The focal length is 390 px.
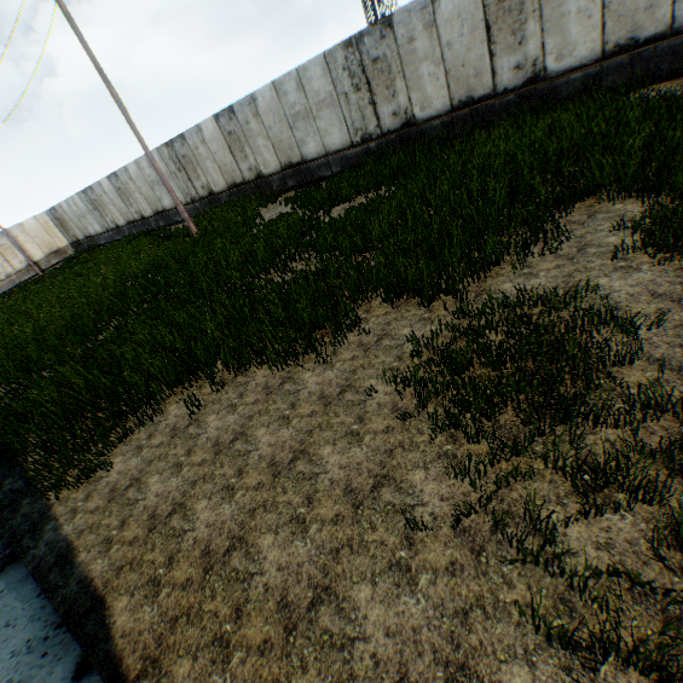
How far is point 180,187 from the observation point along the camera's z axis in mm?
20409

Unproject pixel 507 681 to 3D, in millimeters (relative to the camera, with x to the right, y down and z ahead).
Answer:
(885, 1831, 2068)

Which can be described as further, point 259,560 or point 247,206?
point 247,206

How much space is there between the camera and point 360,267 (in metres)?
7.03

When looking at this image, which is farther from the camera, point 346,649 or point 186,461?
point 186,461

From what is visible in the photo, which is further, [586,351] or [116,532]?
[116,532]

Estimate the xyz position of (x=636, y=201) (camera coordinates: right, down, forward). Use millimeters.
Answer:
(4100, -1944, 5675)

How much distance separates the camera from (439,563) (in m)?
2.66

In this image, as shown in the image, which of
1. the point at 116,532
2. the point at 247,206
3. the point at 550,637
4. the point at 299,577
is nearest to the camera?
the point at 550,637

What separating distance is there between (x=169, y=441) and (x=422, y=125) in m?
12.3

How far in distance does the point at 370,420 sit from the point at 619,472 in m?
2.07

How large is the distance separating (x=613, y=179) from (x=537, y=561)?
6.02 meters

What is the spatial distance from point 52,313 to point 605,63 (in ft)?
58.2

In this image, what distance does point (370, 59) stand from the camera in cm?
1230

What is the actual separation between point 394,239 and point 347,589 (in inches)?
221

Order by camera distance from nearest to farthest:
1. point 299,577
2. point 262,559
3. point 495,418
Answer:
point 299,577 → point 262,559 → point 495,418

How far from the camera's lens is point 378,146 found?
45.3 feet

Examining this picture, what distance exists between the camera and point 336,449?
385cm

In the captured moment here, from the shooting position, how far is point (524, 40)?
10341mm

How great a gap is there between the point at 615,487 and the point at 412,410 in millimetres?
1709

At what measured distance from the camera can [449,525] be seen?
9.37 feet

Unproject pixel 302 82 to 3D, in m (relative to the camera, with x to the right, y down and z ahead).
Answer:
(-1.40, -9.01, 13.76)

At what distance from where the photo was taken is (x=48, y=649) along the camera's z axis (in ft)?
10.1
